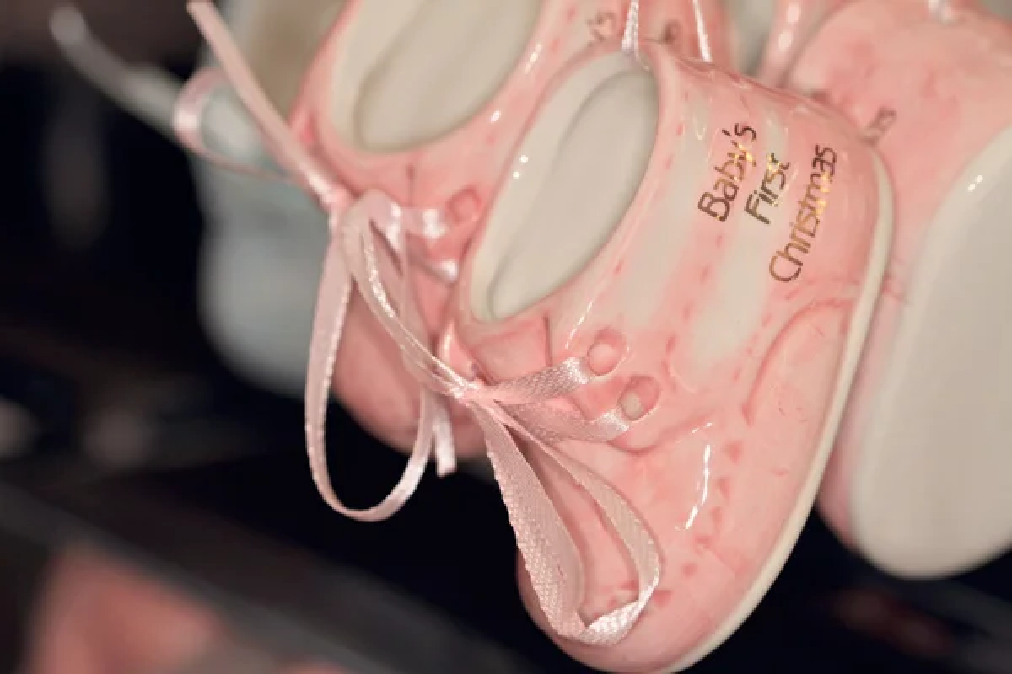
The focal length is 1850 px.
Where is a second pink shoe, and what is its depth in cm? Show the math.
Pixel: (670, 344)
Endpoints: (624, 668), (705, 66)
Apparent span = sqrt((705 - 624)**2 + (668 - 66)**2) = 607 px
Real span ~ 6.6 cm
Depth = focal length * real span / apparent span = 1850 * 6.6 / 607 = 20.1 cm
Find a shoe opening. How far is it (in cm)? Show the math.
Pixel: (567, 186)
Endpoints: (489, 317), (638, 64)
Apparent span = sqrt((638 - 489)**2 + (317 - 64)**2) = 294 px
Real span ~ 3.3 cm
Depth = focal length * real span / apparent span = 1850 * 3.3 / 294 = 20.8 cm
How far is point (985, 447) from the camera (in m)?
0.217
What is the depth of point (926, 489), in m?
0.214
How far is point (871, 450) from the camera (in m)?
0.207
